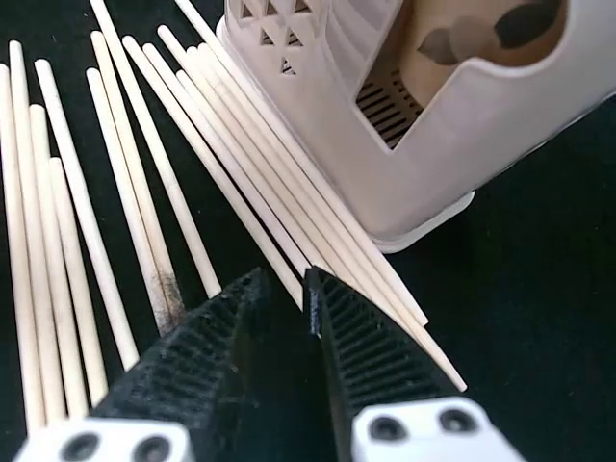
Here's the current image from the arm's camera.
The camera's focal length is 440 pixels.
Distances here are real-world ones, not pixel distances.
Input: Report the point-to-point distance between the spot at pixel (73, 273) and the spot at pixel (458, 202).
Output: Somewhere around 16.6 cm.
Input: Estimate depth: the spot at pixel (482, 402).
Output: The depth is 17.8 cm.
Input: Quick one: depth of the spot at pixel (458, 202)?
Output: Around 20.3 cm.
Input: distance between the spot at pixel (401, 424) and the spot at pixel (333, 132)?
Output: Roughly 11.8 cm in a straight line.
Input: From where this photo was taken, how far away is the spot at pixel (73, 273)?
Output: It's roughly 16.5 cm from the lens.
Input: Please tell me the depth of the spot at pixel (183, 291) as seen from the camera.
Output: Around 17.1 cm.
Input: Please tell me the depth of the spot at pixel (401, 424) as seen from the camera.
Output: About 7.8 cm from the camera.
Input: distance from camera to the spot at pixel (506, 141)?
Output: Around 11.1 cm.
